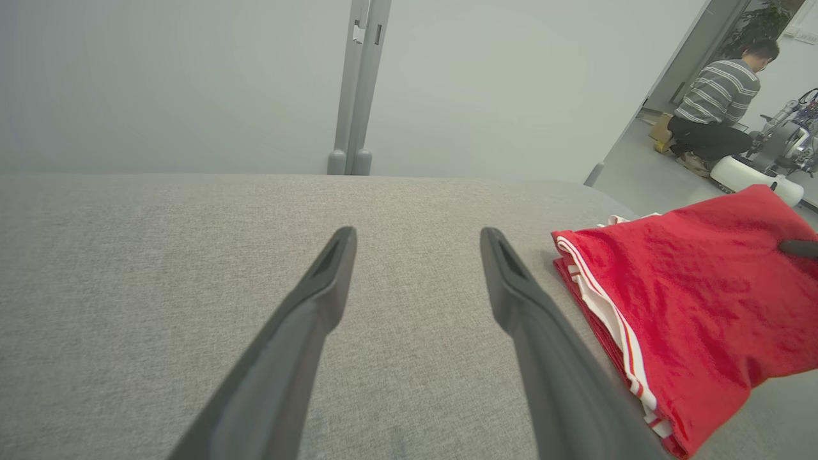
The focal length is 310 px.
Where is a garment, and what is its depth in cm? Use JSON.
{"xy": [714, 141], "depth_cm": 223.6}
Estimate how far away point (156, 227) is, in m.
0.237
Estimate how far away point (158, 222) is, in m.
0.242
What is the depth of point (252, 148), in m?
0.606
